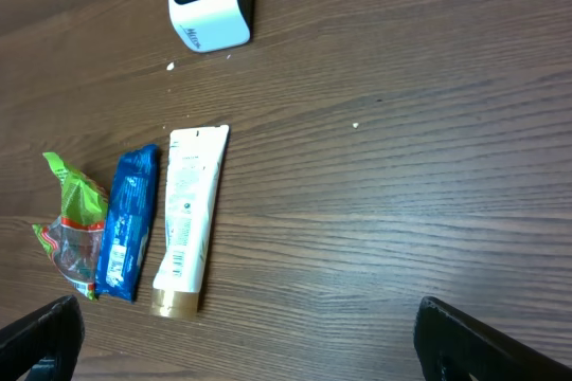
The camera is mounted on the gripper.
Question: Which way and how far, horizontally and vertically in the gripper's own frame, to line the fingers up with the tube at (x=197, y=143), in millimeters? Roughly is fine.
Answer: The sideways and vertical offset from the gripper's axis to the tube at (x=197, y=143) is 59 mm to the left and 47 mm down.

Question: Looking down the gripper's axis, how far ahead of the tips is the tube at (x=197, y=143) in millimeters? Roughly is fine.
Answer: 313 mm from the fingertips.

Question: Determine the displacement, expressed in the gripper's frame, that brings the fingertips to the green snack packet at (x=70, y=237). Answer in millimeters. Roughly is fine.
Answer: The gripper should go 206 mm to the left, 145 mm down and 264 mm forward.

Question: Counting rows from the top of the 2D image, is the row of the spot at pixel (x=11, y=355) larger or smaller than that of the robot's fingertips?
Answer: The row number is larger for the spot at pixel (x=11, y=355).

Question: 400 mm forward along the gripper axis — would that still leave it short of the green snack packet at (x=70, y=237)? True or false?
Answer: False

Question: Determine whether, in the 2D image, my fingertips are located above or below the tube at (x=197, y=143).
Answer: The fingertips appear below the tube at (x=197, y=143) in the 2D image.

